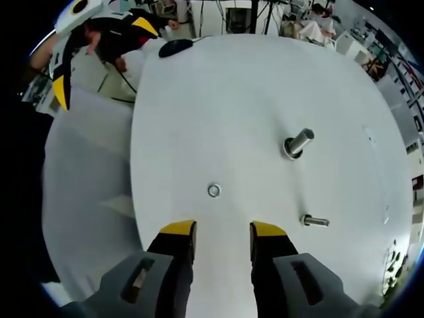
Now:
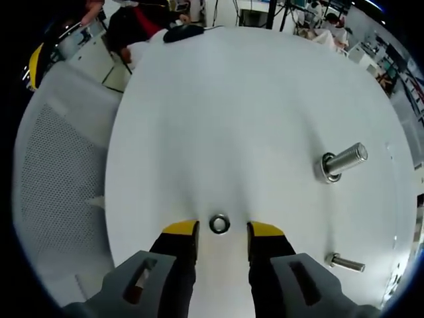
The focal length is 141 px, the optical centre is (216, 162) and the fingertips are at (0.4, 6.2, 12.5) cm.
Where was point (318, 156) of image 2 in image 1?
[282, 140]
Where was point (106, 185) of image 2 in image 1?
[132, 186]
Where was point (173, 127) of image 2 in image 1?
[176, 132]
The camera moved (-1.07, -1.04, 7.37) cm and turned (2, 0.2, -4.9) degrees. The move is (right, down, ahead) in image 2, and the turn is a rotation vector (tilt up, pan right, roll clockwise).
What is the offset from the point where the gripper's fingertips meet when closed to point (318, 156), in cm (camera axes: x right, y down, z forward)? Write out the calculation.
Same point in image 1: (282, 140)
Lens distortion: too large to triangulate
Depth ≈ 14.0 cm
Right of the camera ≈ 12.5 cm
Down from the camera ≈ -0.8 cm
Offset = (right, down, depth) - fingertips = (12.5, -0.8, 14.0) - (0.4, 6.2, 12.5) = (12.1, -7.0, 1.5) cm
Between the fingers? no
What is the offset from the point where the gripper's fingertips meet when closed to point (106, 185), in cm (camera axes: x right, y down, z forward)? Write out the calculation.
Same point in image 1: (132, 186)
Lens distortion: too large to triangulate
Depth ≈ 13.4 cm
Right of the camera ≈ -13.7 cm
Down from the camera ≈ 2.9 cm
Offset = (right, down, depth) - fingertips = (-13.7, 2.9, 13.4) - (0.4, 6.2, 12.5) = (-14.1, -3.3, 0.9) cm
Between the fingers? no
